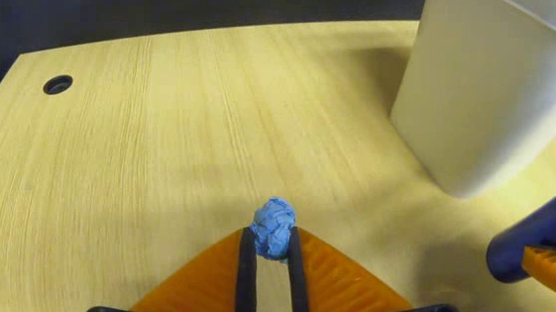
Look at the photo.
Looking from the camera, how much further away is pixel (439, 59) than pixel (509, 108), in cm? Roughly is fine.
Answer:
Pixel (439, 59) is farther by 7 centimeters.
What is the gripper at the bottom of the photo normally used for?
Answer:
It is used to grasp and move objects.
Could you estimate how much farther pixel (370, 228) is from the camera than pixel (121, 267), in cm? Roughly is fine.
Answer:
Roughly 7 centimeters.
The white bin seen at (499, 83) and the wooden table seen at (151, 133): which is further from the camera?
Answer:
The wooden table, it's more distant.
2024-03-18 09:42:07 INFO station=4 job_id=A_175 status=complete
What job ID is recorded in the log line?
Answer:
A_175
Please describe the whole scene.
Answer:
A gripper with orange and black fingers is over a light wood-grain tabletop, with a small crumpled blue item between its fingertips. A pale container stands on the right, and a dark blue object is partly visible at the right edge. The area beyond the table is dark.
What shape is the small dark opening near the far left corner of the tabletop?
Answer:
Round
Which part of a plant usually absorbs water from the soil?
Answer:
The roots
